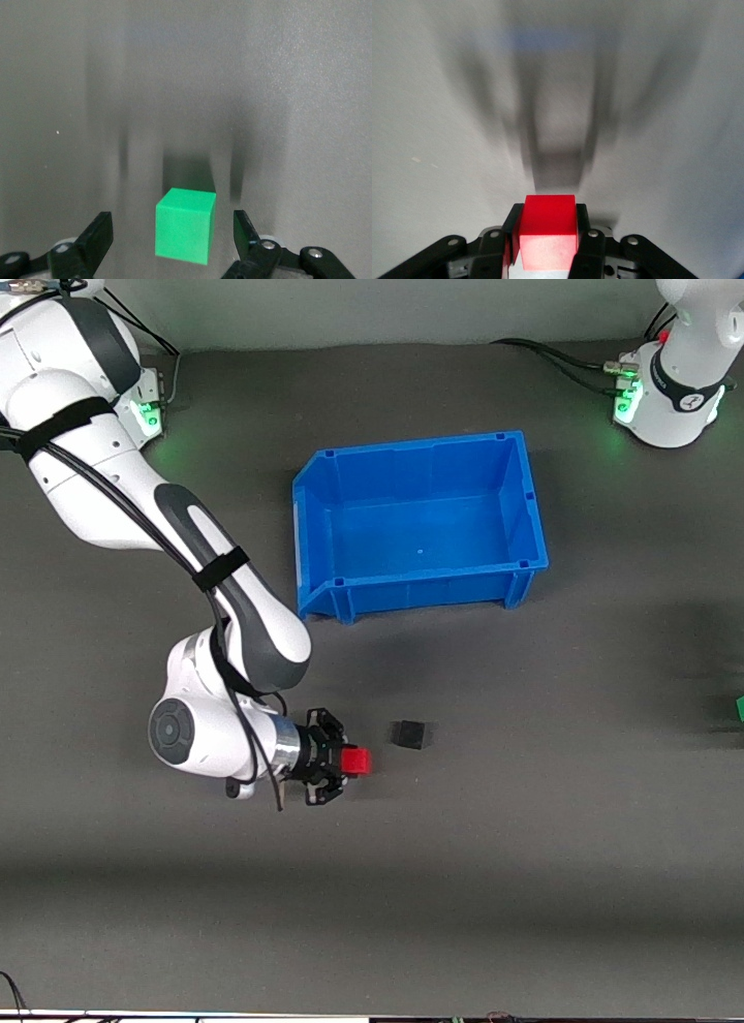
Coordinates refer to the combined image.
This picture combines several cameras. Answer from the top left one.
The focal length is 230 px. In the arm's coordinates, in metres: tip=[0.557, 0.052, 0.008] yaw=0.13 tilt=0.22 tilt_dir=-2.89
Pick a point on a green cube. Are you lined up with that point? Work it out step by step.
Green cube: pixel (184, 225)
Spot straight below the gripper: (173, 227)
Error right in the picture ≈ 0.014 m
Error up in the picture ≈ 0.013 m
Picture right, in the arm's axes = (cos(yaw), sin(yaw)) = (cos(0.13), sin(0.13)) = (0.992, 0.130)
Picture up, in the arm's axes = (-sin(yaw), cos(yaw)) = (-0.130, 0.992)
Move = error right × picture right + error up × picture up = 0.014 × (0.992, 0.130) + 0.013 × (-0.130, 0.992) = (0.012, 0.015) m
New position = tip + move = (0.557, 0.052) + (0.012, 0.015) = (0.569, 0.067) m
Distance to move = √(0.012² + 0.015²) = 0.019 m
Lined up (within 0.02 m)? 0.019 < 0.02, so yes
